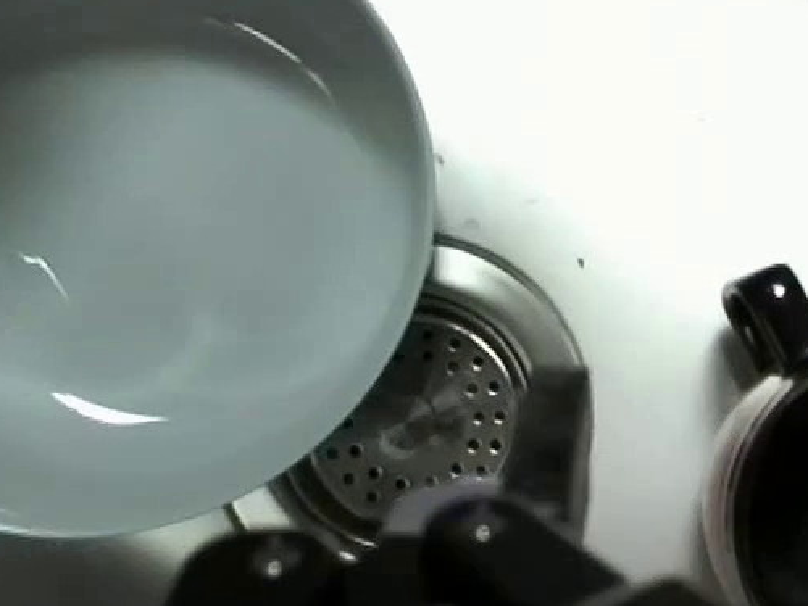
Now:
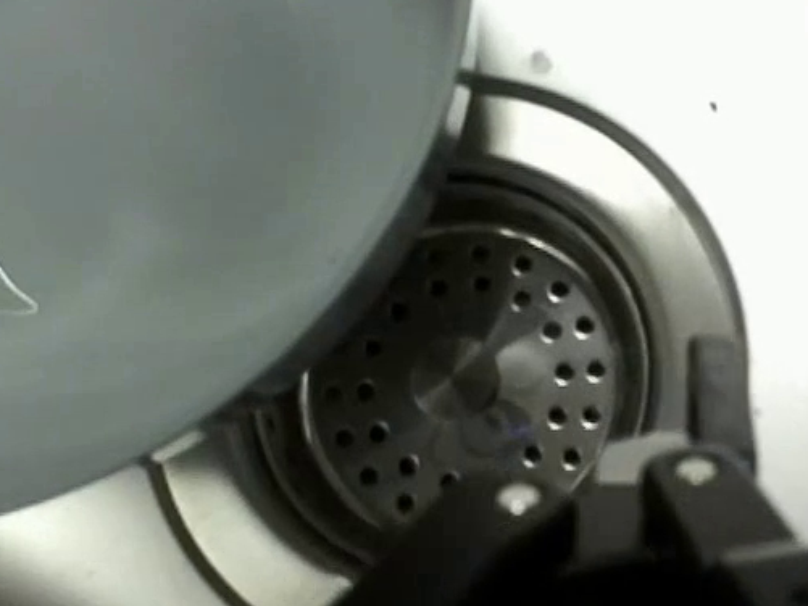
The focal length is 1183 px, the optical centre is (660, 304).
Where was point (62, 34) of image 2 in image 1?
[157, 188]
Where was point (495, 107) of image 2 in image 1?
[442, 252]
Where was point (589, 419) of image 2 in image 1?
[494, 448]
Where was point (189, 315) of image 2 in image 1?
[240, 378]
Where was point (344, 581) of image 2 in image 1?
[332, 546]
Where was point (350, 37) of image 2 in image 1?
[348, 200]
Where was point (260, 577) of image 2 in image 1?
hidden
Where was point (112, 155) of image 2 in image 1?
[190, 270]
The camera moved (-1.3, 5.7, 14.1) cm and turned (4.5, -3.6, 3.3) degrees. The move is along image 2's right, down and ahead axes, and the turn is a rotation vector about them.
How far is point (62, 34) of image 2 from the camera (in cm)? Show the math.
Same point in image 1: (157, 188)
Lens distortion: small
Without the rotation = (157, 188) rotated by (-4.5, 3.6, -3.3) degrees = (241, 309)
Shift in y = 309 - 34 = 275 px
Pixels from centre = 309 - 304 = 5 px
Depth = (focal length · move down - pixels from centre · move ahead) / shift = (1183 · 5.7 - 5 · 14.1) / 275 = (6743.1 - 70.5) / 275 = 6672.6 / 275 = 24.3 cm
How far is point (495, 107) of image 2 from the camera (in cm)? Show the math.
Same point in image 1: (442, 252)
Lens distortion: small
Without the rotation = (442, 252) rotated by (-4.5, 3.6, -3.3) degrees = (518, 355)
Shift in y = 355 - 107 = 248 px
Pixels from centre = 355 - 304 = 51 px
Depth = (focal length · move down - pixels from centre · move ahead) / shift = (1183 · 5.7 - 51 · 14.1) / 248 = (6743.1 - 719.1) / 248 = 6024 / 248 = 24.3 cm
